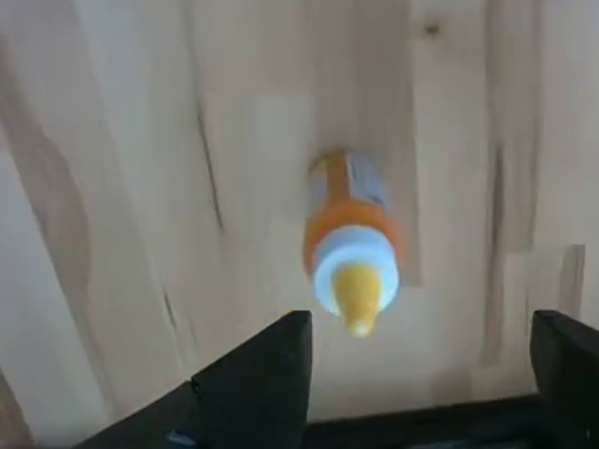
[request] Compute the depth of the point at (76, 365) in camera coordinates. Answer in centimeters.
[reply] about 29.5 centimeters
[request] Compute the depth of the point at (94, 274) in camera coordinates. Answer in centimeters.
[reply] about 27.5 centimeters
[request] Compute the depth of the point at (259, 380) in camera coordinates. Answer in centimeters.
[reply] about 7.6 centimeters
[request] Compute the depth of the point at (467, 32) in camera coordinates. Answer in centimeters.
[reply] about 22.5 centimeters
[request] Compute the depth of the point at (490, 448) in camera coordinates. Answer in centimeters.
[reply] about 28.5 centimeters
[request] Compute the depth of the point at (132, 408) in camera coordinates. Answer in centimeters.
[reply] about 30.5 centimeters
